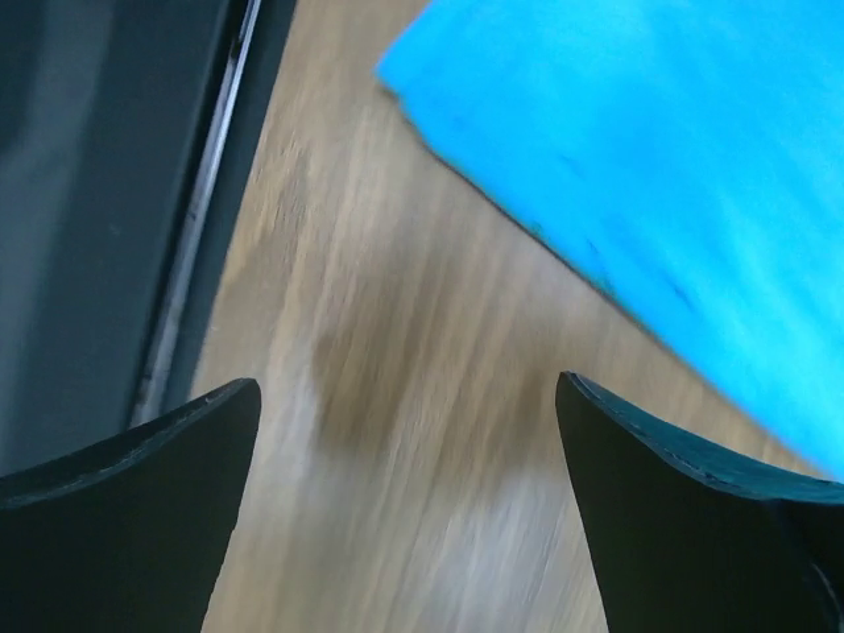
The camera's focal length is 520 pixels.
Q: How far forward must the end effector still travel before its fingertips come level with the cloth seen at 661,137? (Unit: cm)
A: 6.5 centimeters
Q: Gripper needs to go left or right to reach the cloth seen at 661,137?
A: right
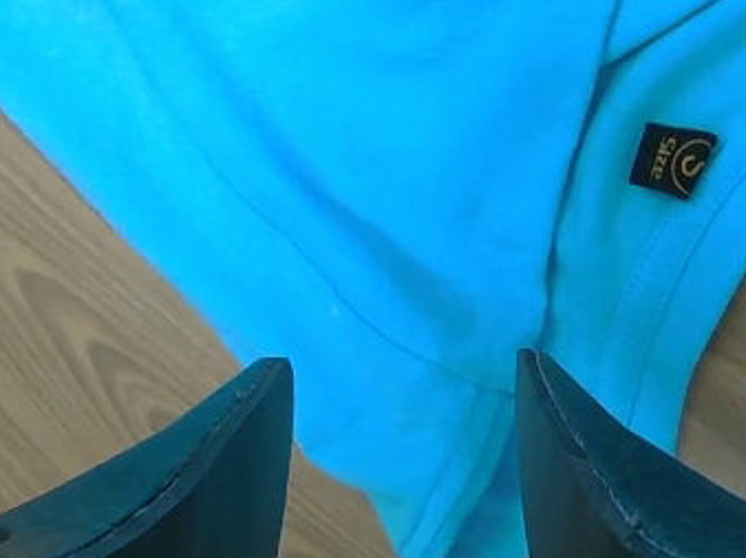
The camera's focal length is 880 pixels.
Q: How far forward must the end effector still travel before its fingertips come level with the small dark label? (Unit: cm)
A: 6.4 centimeters
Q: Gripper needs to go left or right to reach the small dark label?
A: right
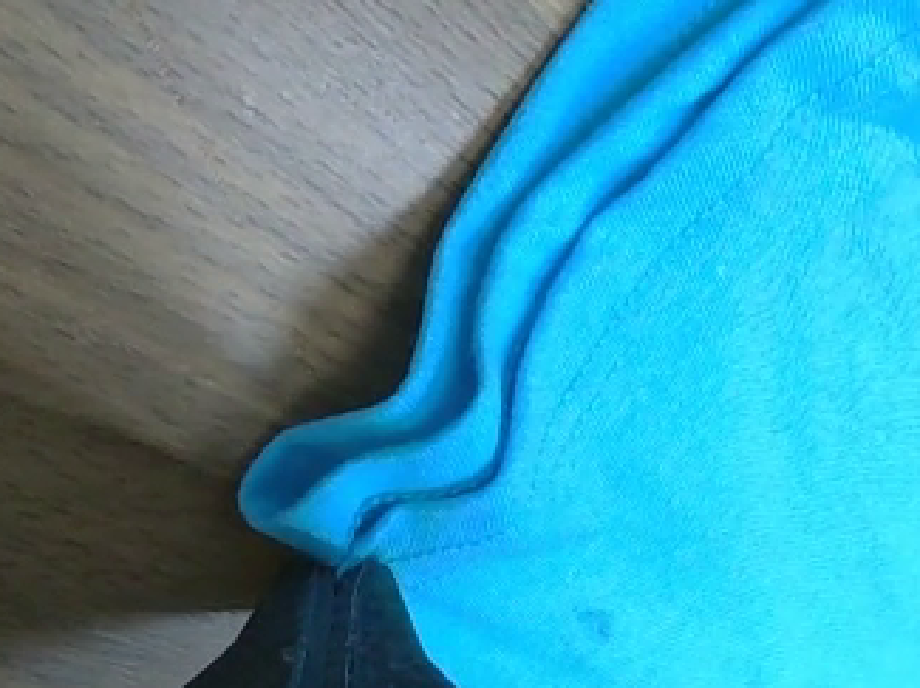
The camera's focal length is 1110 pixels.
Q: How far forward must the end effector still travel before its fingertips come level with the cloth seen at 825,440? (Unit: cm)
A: 3.7 centimeters
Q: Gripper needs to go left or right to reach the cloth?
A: right
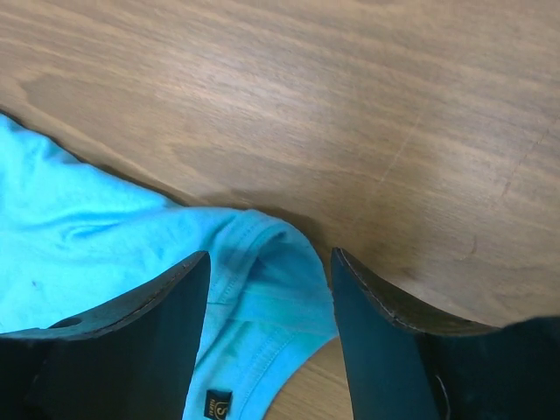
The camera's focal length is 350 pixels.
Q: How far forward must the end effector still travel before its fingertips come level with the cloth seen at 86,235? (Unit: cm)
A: 3.7 centimeters
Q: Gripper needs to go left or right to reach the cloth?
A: left
